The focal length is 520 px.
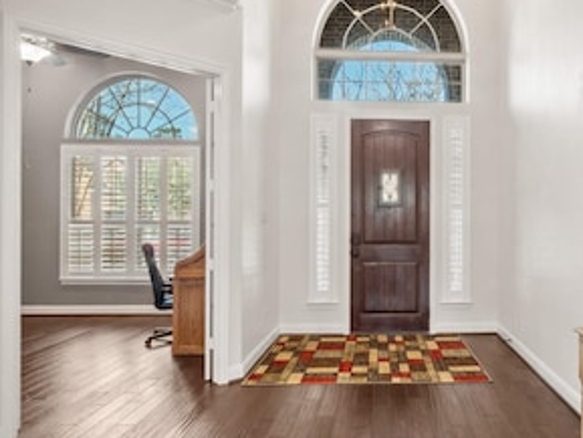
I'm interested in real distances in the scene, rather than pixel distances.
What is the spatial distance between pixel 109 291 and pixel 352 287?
10.8 feet

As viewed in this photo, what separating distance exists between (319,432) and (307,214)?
111 inches

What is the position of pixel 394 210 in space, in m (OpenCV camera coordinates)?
(1.13, -0.09, 5.49)

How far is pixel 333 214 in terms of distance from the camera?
5.59m

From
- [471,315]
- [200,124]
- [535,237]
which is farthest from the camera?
[200,124]

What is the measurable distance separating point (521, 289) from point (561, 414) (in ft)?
5.06

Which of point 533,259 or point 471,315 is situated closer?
point 533,259

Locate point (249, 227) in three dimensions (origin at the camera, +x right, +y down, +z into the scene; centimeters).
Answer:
(-30, 6, 451)

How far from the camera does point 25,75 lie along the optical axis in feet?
24.1

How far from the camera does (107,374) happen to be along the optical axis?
4635 millimetres

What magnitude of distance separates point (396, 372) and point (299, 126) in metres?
2.74

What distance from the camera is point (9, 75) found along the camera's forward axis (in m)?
3.34

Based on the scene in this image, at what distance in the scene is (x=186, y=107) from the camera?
7.28 metres

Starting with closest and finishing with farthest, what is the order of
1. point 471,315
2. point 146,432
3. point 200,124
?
point 146,432, point 471,315, point 200,124

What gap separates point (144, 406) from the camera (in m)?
3.78

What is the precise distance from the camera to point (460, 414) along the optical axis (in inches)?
126

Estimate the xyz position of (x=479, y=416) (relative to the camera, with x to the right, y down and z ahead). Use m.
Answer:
(1.19, 1.25, 3.15)

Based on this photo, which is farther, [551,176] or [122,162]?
[122,162]

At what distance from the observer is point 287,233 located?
567cm

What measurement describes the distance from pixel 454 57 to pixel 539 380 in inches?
135

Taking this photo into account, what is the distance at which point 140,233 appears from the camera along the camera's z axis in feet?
24.0

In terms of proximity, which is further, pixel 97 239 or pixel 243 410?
pixel 97 239

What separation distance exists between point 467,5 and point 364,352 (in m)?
3.78
